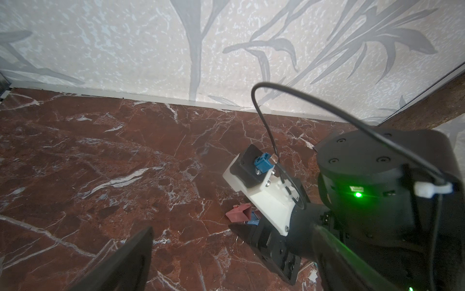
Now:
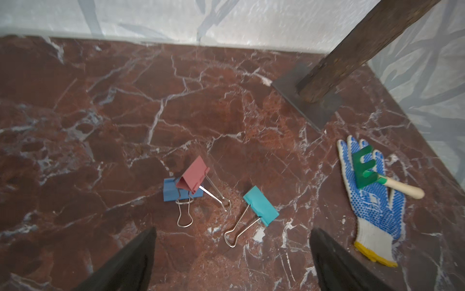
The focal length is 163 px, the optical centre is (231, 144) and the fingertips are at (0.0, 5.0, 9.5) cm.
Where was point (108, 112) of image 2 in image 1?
[205, 161]
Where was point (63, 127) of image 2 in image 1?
[180, 170]
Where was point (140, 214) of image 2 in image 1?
[229, 243]
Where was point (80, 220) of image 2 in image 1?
[193, 240]
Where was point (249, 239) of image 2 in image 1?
[305, 278]
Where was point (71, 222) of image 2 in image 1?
[188, 241]
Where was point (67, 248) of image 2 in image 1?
[187, 260]
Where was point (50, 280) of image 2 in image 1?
[179, 281]
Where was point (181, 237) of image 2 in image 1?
[257, 266]
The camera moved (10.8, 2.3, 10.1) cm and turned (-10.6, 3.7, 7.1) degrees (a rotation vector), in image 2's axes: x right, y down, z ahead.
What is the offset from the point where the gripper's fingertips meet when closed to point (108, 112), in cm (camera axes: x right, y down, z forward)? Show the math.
Match in image 1: (205, 161)
Lens distortion: small
With the camera's turn undone = (205, 161) rotated by (10.6, -3.7, -7.1) degrees = (195, 135)
Disparity in x = 195 - 108 = 87 px
Pixels from centre = 195 - 231 = -36 px
Depth = (focal length * move right - pixels from centre * move ahead) / disparity = (163 * 10.8 - (-36) * 10.1) / 87 = (1760.4 - (-363.6)) / 87 = 2124 / 87 = 24.4 cm
Right of the camera: about -18.4 cm
Down from the camera: about -4.5 cm
From the fingertips = (right, down, depth) - fingertips = (-18.4, -4.5, 24.4) - (0.0, 5.0, 9.5) = (-18.4, -9.5, 14.9) cm
Between the fingers? no
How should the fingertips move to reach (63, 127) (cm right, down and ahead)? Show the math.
Match in image 1: (180, 170)
Lens distortion: small
With the camera's turn undone = (180, 170) rotated by (10.6, -3.7, -7.1) degrees = (171, 147)
Disparity in x = 171 - 63 = 108 px
Pixels from centre = 171 - 231 = -60 px
Depth = (focal length * move right - pixels from centre * move ahead) / disparity = (163 * 10.8 - (-60) * 10.1) / 108 = (1760.4 - (-606)) / 108 = 2366.4 / 108 = 21.9 cm
Right of the camera = (x - centre x) * depth / focal length = (63 - 231) * 21.9 / 163 = -22.6 cm
Down from the camera = (y - centre y) * depth / focal length = (127 - 144) * 21.9 / 163 = -2.3 cm
From the fingertips = (right, down, depth) - fingertips = (-22.6, -2.3, 21.9) - (0.0, 5.0, 9.5) = (-22.6, -7.3, 12.4) cm
Between the fingers? no
